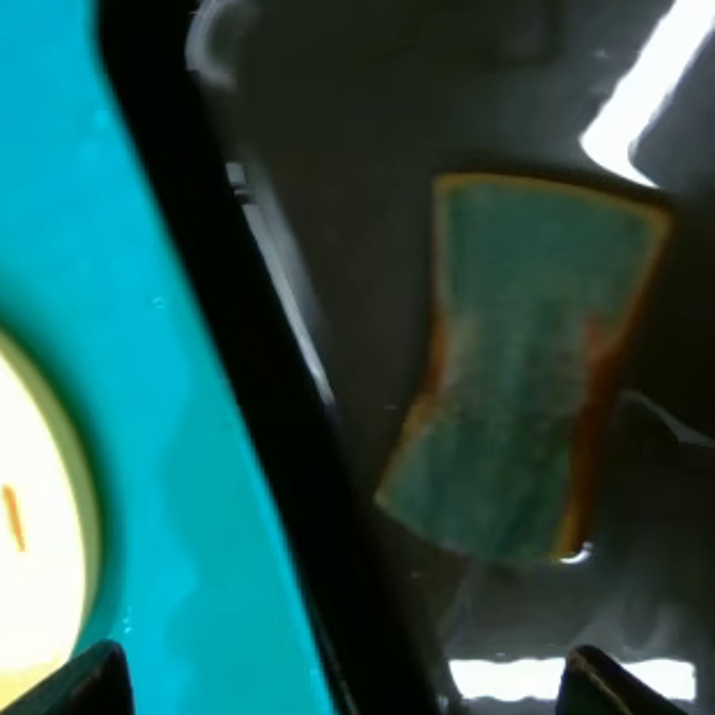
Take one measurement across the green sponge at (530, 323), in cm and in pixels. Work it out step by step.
True size ≈ 9.5 cm
Edges: (487, 558), (556, 185)
Size in pixels = √((556 − 487)² + (558 − 185)²) = 379 px
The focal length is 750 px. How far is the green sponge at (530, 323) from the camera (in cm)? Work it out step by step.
Depth = focal length × true size ÷ size in pixels = 750 × 9.5 ÷ 379 = 18.8 cm
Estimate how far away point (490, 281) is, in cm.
18.3
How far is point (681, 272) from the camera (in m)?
0.185
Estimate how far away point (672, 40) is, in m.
0.174
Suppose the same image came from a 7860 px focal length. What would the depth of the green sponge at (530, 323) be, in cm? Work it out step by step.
Depth = focal length × true size ÷ size in pixels = 7860 × 9.5 ÷ 379 = 197.0 cm
